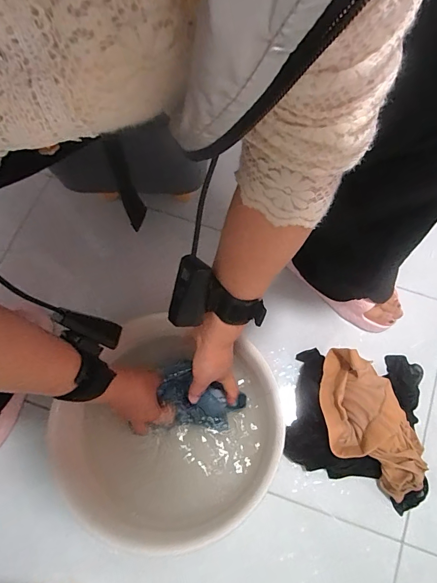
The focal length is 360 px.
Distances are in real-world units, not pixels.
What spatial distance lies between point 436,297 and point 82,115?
63.0cm

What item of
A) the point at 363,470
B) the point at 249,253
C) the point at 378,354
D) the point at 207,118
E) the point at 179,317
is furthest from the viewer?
the point at 378,354

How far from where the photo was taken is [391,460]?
1.493 feet

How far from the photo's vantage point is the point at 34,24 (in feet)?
0.569

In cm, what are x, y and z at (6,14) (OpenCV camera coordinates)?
(-8.3, -10.9, 16.6)

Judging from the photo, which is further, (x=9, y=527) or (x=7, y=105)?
(x=9, y=527)

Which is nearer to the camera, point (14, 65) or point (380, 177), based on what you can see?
point (14, 65)

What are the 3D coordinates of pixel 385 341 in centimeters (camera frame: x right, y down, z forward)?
(29.6, 8.9, 60.4)

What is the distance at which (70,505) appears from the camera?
442 mm

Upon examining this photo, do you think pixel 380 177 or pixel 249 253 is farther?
pixel 380 177

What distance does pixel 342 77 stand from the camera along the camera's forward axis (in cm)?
20.3

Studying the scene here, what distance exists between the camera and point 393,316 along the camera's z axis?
0.583 m

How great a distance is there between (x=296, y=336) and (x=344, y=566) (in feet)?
1.182

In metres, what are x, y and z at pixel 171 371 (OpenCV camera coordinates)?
(-0.067, 0.120, 0.534)

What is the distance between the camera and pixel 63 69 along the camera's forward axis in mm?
184

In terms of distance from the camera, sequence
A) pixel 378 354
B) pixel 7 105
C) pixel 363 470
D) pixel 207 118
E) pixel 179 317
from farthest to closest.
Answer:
1. pixel 378 354
2. pixel 363 470
3. pixel 179 317
4. pixel 7 105
5. pixel 207 118

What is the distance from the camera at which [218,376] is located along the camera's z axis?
0.445 m

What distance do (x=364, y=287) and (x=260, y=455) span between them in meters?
0.288

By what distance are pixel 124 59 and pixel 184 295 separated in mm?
217

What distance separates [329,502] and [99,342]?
0.418m

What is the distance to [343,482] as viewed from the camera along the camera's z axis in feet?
1.725

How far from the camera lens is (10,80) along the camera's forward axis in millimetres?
189

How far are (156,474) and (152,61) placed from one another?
0.503 m
